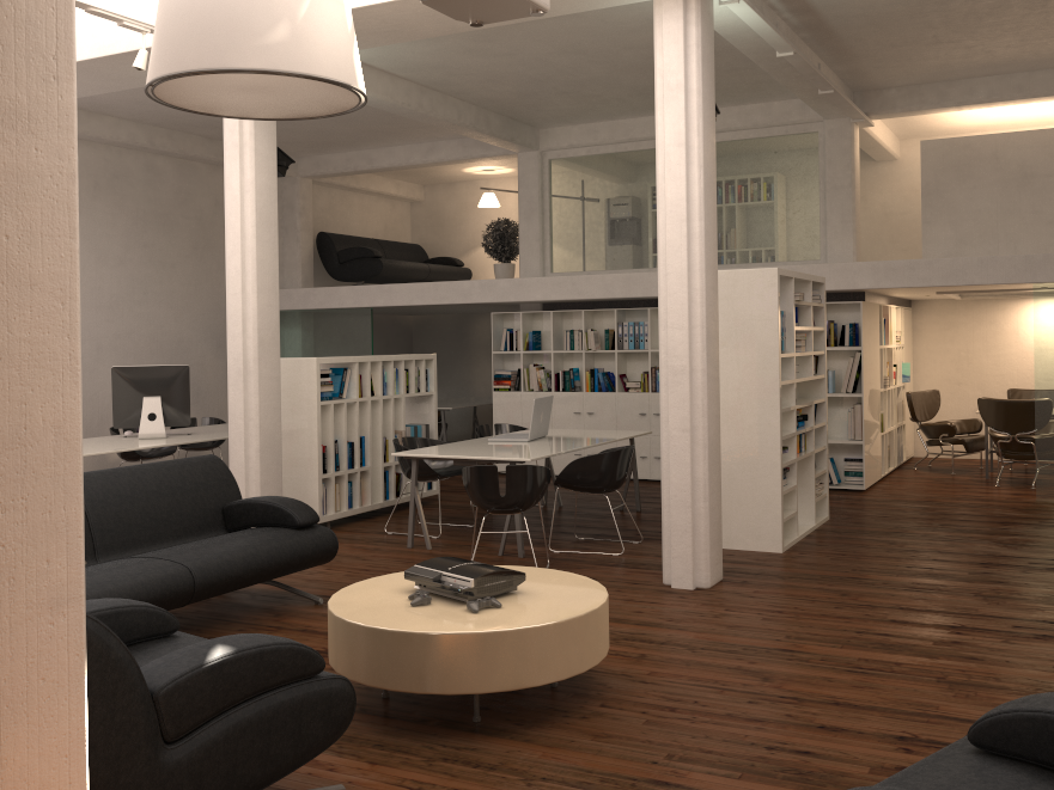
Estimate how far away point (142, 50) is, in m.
9.740
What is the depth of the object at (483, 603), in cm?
588.1
